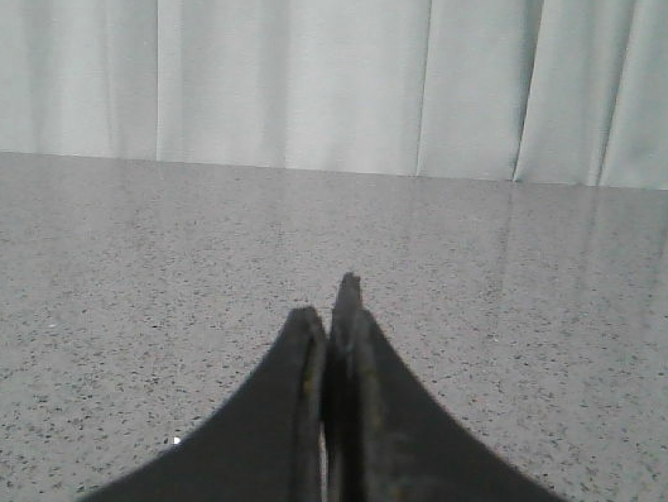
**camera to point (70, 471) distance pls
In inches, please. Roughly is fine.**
~10 inches.

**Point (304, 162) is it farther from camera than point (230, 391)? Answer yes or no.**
Yes.

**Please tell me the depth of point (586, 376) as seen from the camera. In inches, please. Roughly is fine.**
~13 inches.

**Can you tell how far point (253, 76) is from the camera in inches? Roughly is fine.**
~28 inches.

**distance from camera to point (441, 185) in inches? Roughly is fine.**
~28 inches.

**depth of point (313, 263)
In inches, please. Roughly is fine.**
~19 inches.

